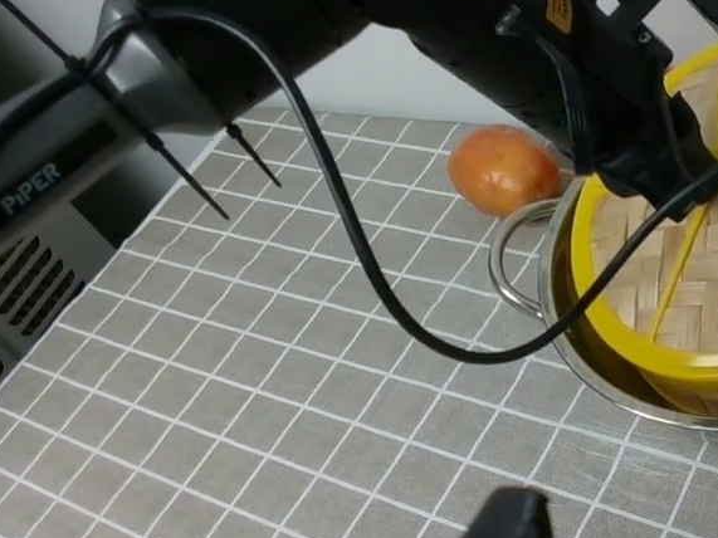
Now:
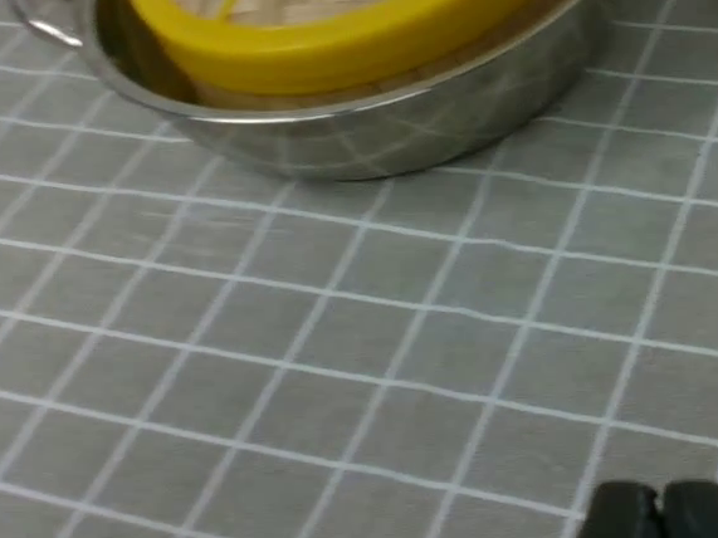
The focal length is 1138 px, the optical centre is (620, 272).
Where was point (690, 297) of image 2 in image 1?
out of view
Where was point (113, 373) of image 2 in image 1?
out of view
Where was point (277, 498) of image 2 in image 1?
out of view
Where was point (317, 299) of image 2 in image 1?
out of view
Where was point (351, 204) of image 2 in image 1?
out of view
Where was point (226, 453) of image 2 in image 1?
out of view
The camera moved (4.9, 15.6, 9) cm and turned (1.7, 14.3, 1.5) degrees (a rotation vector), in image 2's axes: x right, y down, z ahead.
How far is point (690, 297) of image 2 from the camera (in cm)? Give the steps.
Same point in image 1: out of view, so can't triangulate
Depth by eye ≈ 45.9 cm
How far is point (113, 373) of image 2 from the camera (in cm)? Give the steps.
Same point in image 1: out of view, so can't triangulate
Depth by eye ≈ 48.4 cm
